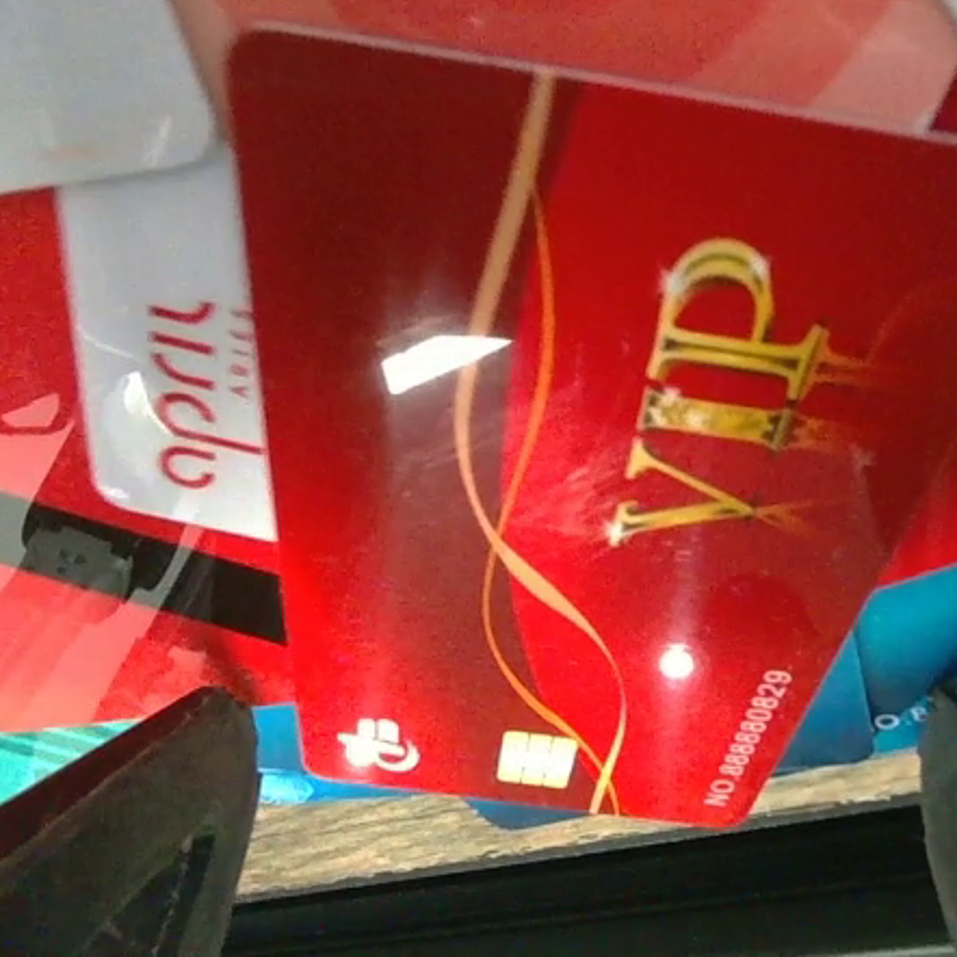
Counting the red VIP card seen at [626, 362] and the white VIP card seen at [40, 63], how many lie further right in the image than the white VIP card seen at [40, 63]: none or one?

One.

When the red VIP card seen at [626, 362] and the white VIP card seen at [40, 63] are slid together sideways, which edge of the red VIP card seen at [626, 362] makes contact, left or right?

Left.

